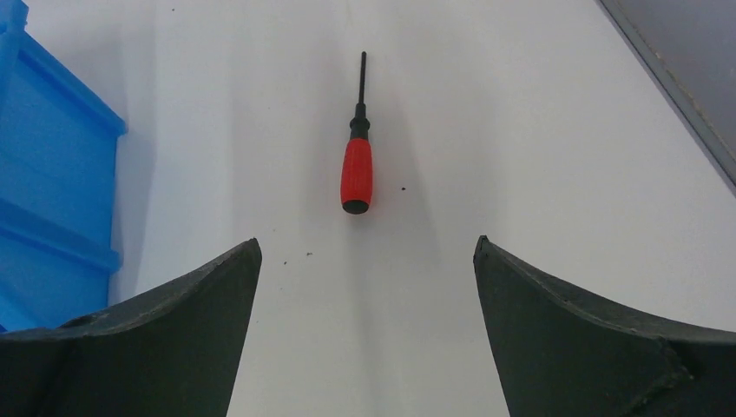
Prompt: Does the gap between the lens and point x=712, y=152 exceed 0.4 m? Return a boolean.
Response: False

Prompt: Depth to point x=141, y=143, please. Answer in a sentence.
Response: It's 0.331 m away.

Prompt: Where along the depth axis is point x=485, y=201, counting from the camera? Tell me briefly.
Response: Approximately 0.263 m.

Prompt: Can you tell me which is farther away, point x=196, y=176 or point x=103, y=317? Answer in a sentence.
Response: I'd go with point x=196, y=176.

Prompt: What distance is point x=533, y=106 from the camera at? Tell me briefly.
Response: Somewhere near 0.292 m.

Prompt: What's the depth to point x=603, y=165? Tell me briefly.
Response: 0.262 m, roughly.

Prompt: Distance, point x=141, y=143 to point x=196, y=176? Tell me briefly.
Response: ~0.073 m

